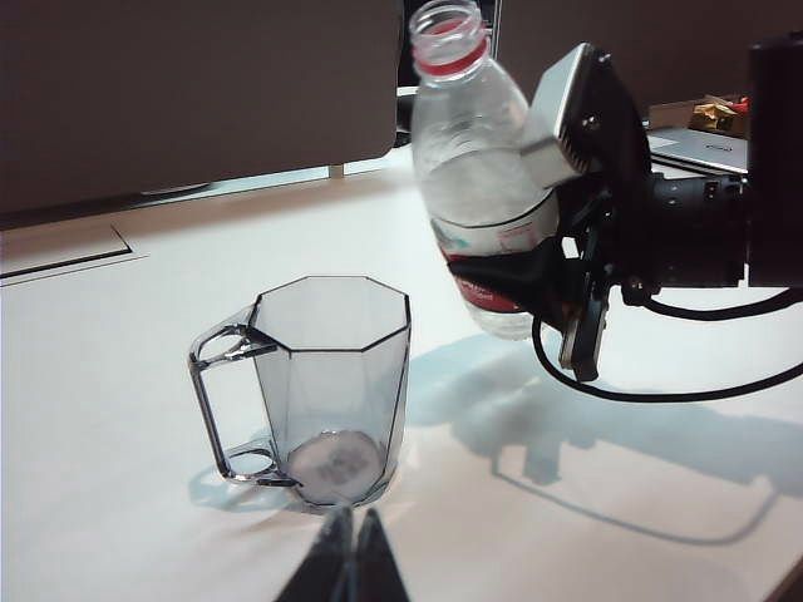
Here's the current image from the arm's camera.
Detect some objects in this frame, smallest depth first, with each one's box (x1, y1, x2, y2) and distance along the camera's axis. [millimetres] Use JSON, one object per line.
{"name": "clear glass mug", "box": [188, 276, 410, 505], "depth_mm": 253}
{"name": "black monitor", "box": [0, 0, 404, 227], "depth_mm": 623}
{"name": "silver laptop", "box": [647, 128, 748, 174], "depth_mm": 995}
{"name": "black monitor", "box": [496, 0, 803, 115], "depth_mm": 1095}
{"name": "gold wrapped object", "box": [689, 102, 745, 137], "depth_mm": 1143}

